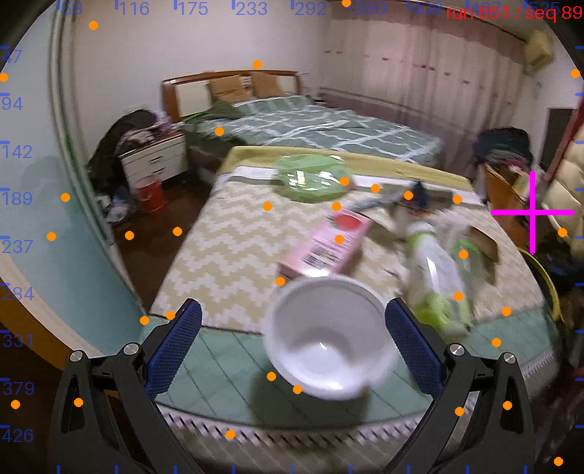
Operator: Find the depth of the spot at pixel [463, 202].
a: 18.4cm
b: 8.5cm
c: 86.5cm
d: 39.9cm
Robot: d
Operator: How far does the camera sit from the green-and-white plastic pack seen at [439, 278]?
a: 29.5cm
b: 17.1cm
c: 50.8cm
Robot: b
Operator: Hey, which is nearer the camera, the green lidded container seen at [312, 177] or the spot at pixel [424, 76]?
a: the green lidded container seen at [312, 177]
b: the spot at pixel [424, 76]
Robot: a
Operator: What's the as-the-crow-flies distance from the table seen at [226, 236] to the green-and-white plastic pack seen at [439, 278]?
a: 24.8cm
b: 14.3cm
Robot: a
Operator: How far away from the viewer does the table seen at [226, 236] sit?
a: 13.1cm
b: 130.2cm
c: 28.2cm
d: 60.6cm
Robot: c
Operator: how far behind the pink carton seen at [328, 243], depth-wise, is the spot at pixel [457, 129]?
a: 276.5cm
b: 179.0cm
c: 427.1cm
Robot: b
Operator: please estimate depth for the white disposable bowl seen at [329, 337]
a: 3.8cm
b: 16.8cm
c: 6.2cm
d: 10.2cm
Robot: b
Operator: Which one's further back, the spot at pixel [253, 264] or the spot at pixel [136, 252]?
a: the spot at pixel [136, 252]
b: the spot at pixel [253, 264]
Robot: a
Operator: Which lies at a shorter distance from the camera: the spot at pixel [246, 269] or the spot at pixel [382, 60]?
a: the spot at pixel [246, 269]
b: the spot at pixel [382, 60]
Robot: a
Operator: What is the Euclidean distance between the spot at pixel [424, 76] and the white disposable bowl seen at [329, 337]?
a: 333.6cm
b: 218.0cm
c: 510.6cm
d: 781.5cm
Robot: a
